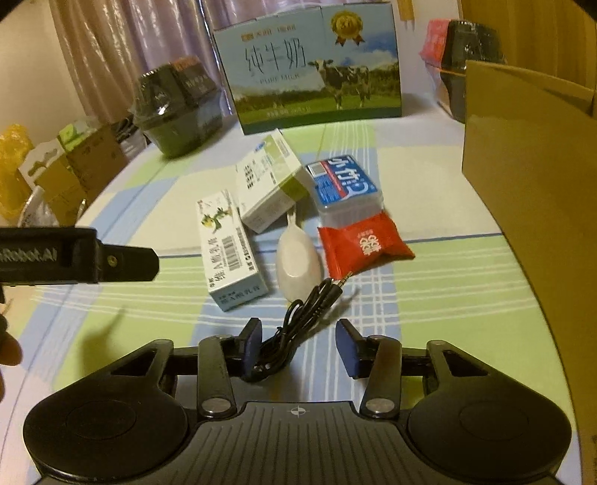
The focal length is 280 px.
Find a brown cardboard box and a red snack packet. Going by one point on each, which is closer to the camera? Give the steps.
Brown cardboard box: pixel (513, 103), depth ≈ 12.8 cm
Red snack packet: pixel (351, 248), depth ≈ 19.8 cm
Comparison: 12.8 < 19.8
Closer to the camera: brown cardboard box
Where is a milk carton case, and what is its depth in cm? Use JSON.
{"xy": [318, 64], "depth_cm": 34.1}
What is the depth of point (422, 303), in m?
0.170
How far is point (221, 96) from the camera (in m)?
0.472
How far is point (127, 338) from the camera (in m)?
0.196
